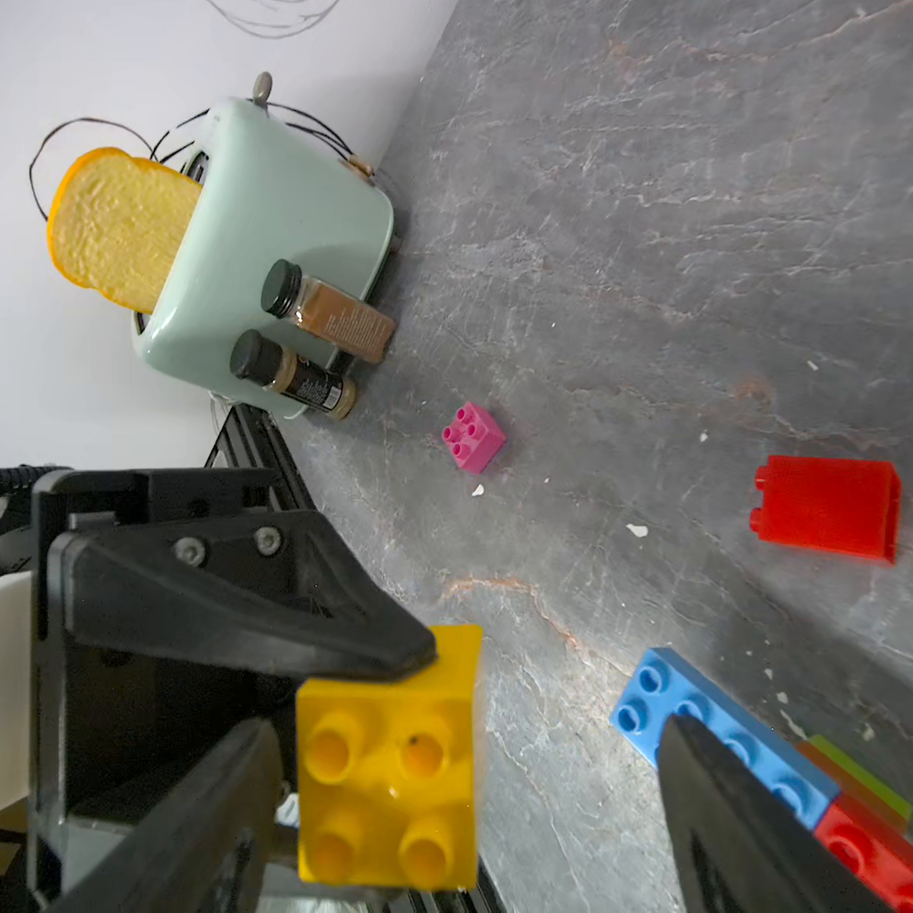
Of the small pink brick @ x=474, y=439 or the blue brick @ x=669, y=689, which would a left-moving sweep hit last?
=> the small pink brick
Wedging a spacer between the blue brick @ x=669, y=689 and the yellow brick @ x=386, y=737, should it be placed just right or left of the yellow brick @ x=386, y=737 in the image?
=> right
